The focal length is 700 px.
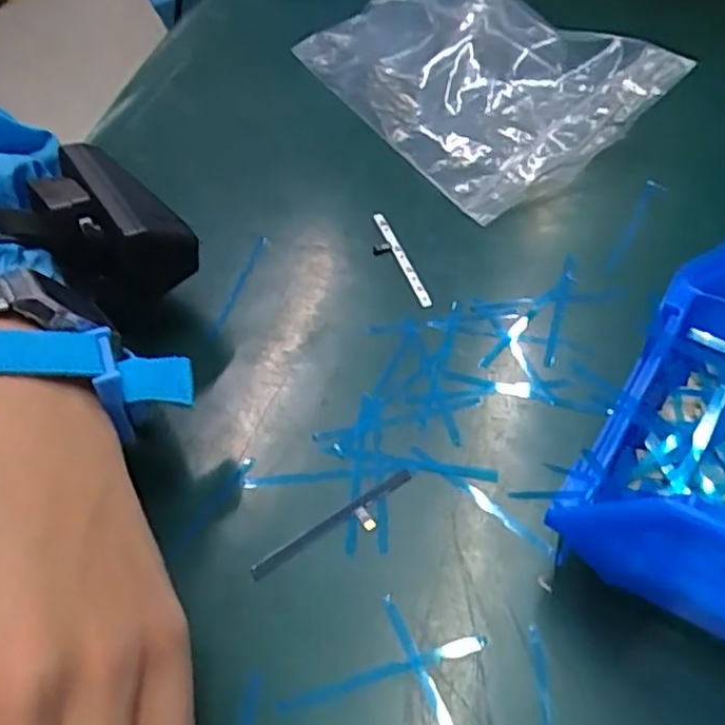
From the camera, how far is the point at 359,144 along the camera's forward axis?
365mm

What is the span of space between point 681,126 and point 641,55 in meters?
0.039

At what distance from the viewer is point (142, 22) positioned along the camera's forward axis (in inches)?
52.56

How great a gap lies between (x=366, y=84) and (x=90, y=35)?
50.80 inches

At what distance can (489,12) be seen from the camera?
1.288ft

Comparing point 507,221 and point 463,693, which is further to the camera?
point 507,221

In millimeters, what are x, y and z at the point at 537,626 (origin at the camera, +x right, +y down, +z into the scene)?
(51, 77, 206)

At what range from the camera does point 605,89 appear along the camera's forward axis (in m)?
0.318

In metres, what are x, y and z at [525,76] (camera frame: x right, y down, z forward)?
(0.080, -0.141, 0.342)

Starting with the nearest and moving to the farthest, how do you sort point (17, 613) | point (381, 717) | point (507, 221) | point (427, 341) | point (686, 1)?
point (17, 613), point (381, 717), point (427, 341), point (507, 221), point (686, 1)

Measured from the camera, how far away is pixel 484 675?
19.8 cm

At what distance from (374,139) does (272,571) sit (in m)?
0.230

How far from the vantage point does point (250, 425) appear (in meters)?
0.258

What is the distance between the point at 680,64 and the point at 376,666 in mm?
297

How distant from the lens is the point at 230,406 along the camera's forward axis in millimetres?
265

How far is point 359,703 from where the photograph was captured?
198 mm

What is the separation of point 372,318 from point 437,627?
0.414 feet

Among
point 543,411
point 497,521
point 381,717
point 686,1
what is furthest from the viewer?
point 686,1

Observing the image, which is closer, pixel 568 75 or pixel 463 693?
pixel 463 693

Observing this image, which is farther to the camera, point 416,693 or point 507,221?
point 507,221

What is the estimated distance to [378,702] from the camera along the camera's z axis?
7.77 inches

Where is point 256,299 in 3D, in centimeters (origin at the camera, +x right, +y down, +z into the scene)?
(-4.6, -2.7, 30.4)

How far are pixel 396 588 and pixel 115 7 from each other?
1456mm
